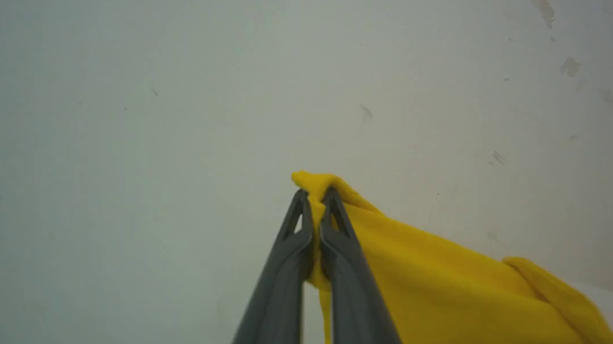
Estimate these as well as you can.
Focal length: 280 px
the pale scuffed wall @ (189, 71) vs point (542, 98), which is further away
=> the pale scuffed wall @ (189, 71)
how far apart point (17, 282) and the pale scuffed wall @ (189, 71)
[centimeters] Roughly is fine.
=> approx. 32 centimeters
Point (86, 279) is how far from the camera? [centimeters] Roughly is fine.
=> approx. 31 centimeters
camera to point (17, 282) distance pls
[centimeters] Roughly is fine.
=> approx. 33 centimeters
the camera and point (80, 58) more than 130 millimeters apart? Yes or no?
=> yes
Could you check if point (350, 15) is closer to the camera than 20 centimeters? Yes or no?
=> no
